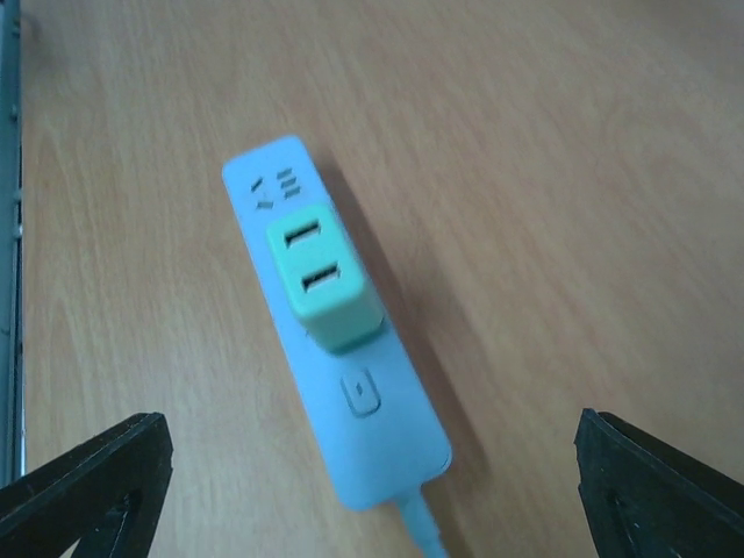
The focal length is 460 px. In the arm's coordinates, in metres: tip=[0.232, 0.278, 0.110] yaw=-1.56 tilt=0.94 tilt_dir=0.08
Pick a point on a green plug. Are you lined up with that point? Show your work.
Green plug: at (327, 284)
Going straight down, the gripper lands at: (391, 468)
Offset right in the picture ≈ -0.016 m
Offset up in the picture ≈ 0.049 m
Picture right, in the arm's axes = (cos(yaw), sin(yaw)) = (cos(-1.56), sin(-1.56)) = (0.011, -1.000)
Picture up, in the arm's axes = (-sin(yaw), cos(yaw)) = (1.000, 0.011)
Move = offset right × picture right + offset up × picture up = -0.016 × (0.011, -1.000) + 0.049 × (1.000, 0.011) = (0.049, 0.017) m
Goal = tip + move = (0.232, 0.278) + (0.049, 0.017) = (0.281, 0.295) m
Length of the move = √(0.049² + 0.017²) = 0.052 m
Lined up (within 0.02 m)? 0.052 ≥ 0.02, so no
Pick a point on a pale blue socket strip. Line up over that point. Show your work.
Pale blue socket strip: at (372, 430)
Going straight down, the gripper lands at: (391, 468)
Offset right in the picture ≈ -0.007 m
Offset up in the picture ≈ 0.013 m
Picture right, in the arm's axes = (cos(yaw), sin(yaw)) = (cos(-1.56), sin(-1.56)) = (0.011, -1.000)
Picture up, in the arm's axes = (-sin(yaw), cos(yaw)) = (1.000, 0.011)
Move = offset right × picture right + offset up × picture up = -0.007 × (0.011, -1.000) + 0.013 × (1.000, 0.011) = (0.013, 0.007) m
Goal = tip + move = (0.232, 0.278) + (0.013, 0.007) = (0.245, 0.285) m
Length of the move = √(0.013² + 0.007²) = 0.015 m
Lined up already (within 0.02 m)? 0.015 < 0.02, so yes
